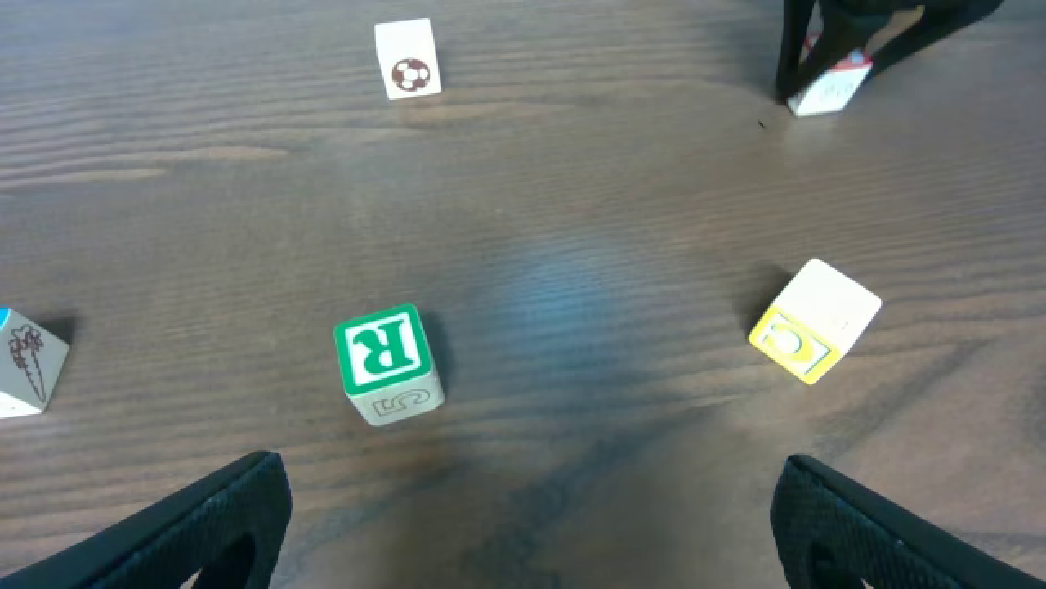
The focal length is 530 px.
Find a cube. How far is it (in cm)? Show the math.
Pixel: (35, 354)
Opposite edges: (34, 323), (34, 413)
Span in the image = 413 - 323 = 90 px
Actual span: about 3.4 cm
Depth = focal length * actual span / span in the image = 530 * 3.4 / 90 = 20.0 cm
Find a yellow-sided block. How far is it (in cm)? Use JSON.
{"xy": [801, 350], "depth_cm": 19.8}
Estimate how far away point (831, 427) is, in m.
0.198
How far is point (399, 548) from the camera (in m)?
0.177
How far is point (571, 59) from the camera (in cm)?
32.4
